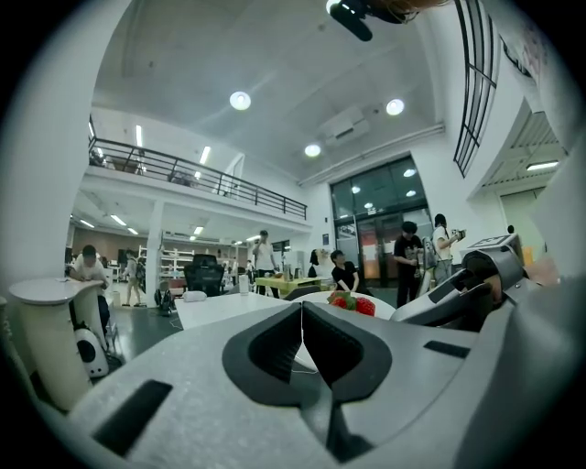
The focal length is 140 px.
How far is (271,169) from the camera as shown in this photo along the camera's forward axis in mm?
5612

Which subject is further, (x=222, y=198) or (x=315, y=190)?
(x=315, y=190)

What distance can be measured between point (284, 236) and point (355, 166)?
4651mm

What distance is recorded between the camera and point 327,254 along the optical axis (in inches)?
216.02

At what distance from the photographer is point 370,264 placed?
4.73 m

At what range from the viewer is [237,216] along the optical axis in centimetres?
390.7

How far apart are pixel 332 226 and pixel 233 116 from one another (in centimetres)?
548.6

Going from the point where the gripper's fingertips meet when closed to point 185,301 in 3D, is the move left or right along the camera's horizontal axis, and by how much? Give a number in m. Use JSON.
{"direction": "left", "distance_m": 0.849}

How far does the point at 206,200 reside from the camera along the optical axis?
3.24 m

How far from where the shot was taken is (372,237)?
15.778 ft

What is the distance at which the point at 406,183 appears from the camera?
4.12 metres

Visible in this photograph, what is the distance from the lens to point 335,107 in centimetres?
346.8

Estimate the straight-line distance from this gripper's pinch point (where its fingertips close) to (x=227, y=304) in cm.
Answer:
104.0

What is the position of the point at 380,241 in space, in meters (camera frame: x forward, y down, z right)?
(4.587, 0.243, 3.036)

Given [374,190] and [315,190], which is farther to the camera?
[315,190]

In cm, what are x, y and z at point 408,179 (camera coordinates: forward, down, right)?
(405.3, -203.6, 409.3)

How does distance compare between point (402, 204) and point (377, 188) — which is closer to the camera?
point (402, 204)

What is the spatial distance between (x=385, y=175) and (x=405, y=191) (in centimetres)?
102.5

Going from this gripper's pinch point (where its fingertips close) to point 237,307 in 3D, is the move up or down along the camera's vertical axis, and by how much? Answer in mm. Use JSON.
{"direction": "down", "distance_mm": 447}

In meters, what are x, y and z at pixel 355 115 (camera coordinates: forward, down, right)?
(3.465, -3.849, 1.906)

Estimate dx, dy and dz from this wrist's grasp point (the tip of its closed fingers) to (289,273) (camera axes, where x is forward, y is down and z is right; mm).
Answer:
(2290, 635, -130)

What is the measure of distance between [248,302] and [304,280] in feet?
4.77

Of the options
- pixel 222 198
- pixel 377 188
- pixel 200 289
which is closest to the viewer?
pixel 200 289

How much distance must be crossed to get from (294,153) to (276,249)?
16.969 feet

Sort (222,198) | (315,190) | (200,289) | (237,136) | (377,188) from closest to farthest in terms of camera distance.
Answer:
(200,289)
(222,198)
(237,136)
(377,188)
(315,190)

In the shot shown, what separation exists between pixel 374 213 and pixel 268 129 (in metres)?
4.90

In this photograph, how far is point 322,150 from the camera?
5.21 metres
